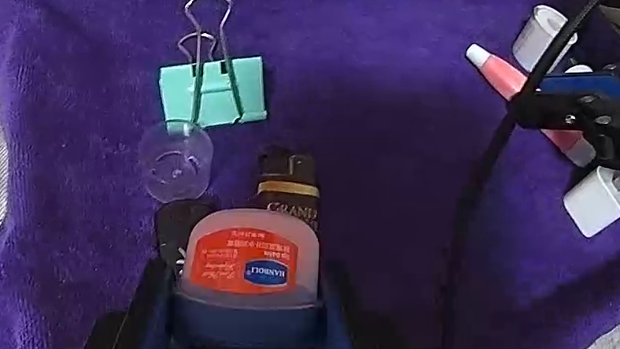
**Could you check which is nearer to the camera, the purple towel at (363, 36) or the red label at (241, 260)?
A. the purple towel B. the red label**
B. the red label

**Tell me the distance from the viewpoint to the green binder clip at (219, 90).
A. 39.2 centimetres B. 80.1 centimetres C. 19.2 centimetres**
C. 19.2 centimetres

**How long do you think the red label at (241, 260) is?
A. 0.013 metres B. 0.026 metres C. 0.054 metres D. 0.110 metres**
B. 0.026 metres

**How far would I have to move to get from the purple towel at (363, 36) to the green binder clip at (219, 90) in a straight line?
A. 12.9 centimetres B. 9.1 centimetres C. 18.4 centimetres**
B. 9.1 centimetres

